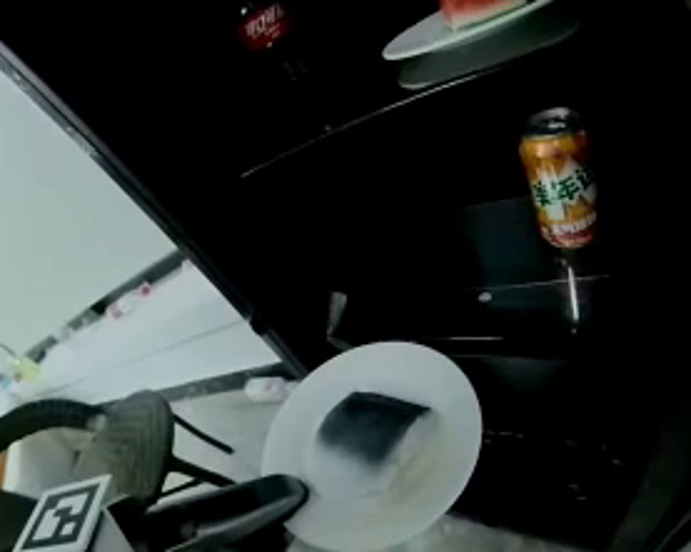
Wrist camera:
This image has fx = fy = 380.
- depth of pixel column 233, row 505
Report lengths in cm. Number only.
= 18.9
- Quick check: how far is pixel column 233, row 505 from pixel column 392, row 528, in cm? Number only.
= 9.6
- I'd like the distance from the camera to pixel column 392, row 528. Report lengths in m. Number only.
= 0.191
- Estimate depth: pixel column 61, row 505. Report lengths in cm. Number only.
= 16.3
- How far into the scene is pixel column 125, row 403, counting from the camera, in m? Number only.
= 0.713
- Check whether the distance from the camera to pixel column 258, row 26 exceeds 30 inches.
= No.
